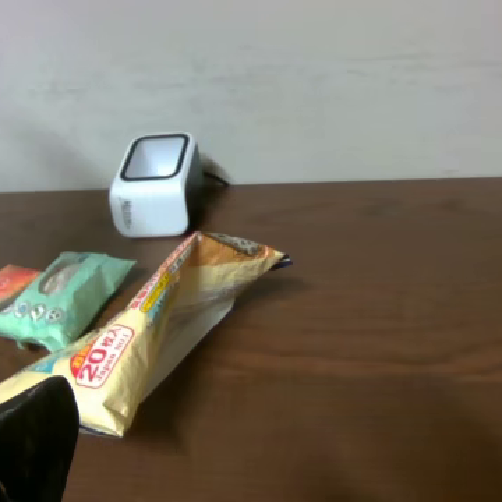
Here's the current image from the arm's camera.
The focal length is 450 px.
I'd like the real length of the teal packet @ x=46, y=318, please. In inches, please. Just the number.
4
